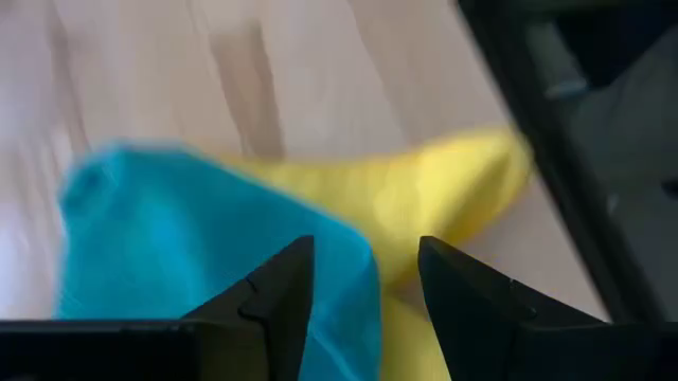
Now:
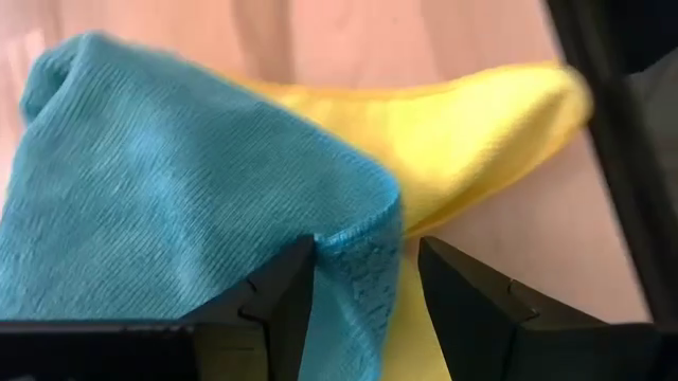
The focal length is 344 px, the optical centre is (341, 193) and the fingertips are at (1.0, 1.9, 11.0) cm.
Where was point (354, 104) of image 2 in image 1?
[336, 173]
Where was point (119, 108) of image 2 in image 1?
[144, 203]
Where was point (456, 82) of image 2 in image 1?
[419, 146]
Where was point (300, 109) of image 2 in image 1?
[290, 185]
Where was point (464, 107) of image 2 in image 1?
[428, 169]
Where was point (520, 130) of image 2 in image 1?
[477, 188]
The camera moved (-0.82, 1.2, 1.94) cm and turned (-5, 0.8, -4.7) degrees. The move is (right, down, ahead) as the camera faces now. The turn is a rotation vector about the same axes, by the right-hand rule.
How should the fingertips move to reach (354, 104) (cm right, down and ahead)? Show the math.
Same point in image 1: (336, 173)
Lens distortion: small
Without the rotation = (336, 173) rotated by (5, -0.8, 4.7) degrees = (334, 142)
Parallax in y = 142 - 104 = 38 px
Pixels from centre = 142 - 193 = -51 px
Depth = (focal length * move down - pixels from centre * move ahead) / parallax = (344 * 1.2 - (-51) * 1.94) / 38 = (412.8 - (-98.94)) / 38 = 511.74 / 38 = 13.5 cm
Right of the camera = (x - centre x) * depth / focal length = (354 - 341) * 13.5 / 344 = 0.5 cm
Down from the camera = (y - centre y) * depth / focal length = (104 - 193) * 13.5 / 344 = -3.5 cm
From the fingertips = (right, down, depth) - fingertips = (0.5, -3.5, 13.5) - (1.0, 1.9, 11.0) = (-0.5, -5.4, 2.5) cm
Is that point where the fingertips would close? no
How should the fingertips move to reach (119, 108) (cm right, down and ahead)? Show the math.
Same point in image 1: (144, 203)
Lens distortion: small
Without the rotation = (144, 203) rotated by (5, -0.8, 4.7) degrees = (138, 156)
Parallax in y = 156 - 108 = 48 px
Pixels from centre = 156 - 193 = -37 px
Depth = (focal length * move down - pixels from centre * move ahead) / parallax = (344 * 1.2 - (-37) * 1.94) / 48 = (412.8 - (-71.78)) / 48 = 484.58 / 48 = 10.1 cm
Right of the camera = (x - centre x) * depth / focal length = (119 - 341) * 10.1 / 344 = -6.5 cm
Down from the camera = (y - centre y) * depth / focal length = (108 - 193) * 10.1 / 344 = -2.5 cm
From the fingertips = (right, down, depth) - fingertips = (-6.5, -2.5, 10.1) - (1.0, 1.9, 11.0) = (-7.5, -4.4, -0.9) cm
Is that point where the fingertips would close? no
